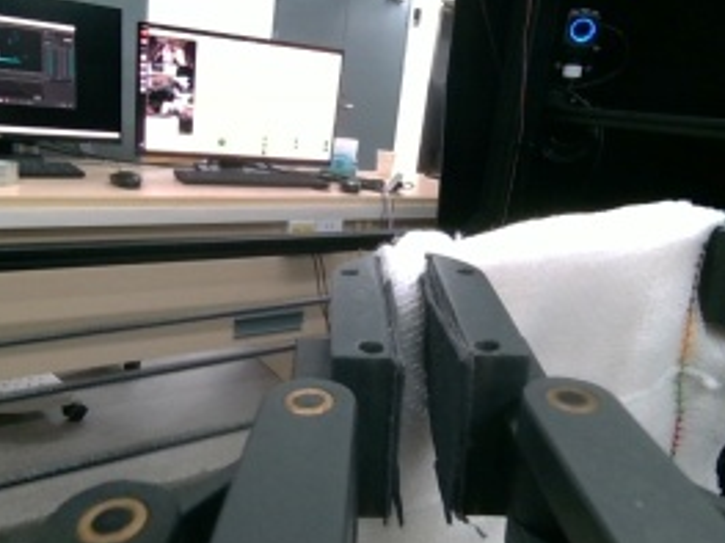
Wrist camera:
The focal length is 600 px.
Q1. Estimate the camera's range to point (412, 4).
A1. 524.4 cm

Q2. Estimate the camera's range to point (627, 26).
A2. 139.9 cm

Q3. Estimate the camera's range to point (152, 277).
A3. 143.8 cm

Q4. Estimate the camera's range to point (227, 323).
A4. 159.6 cm

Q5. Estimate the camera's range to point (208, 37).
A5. 164.7 cm

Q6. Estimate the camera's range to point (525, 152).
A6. 150.7 cm

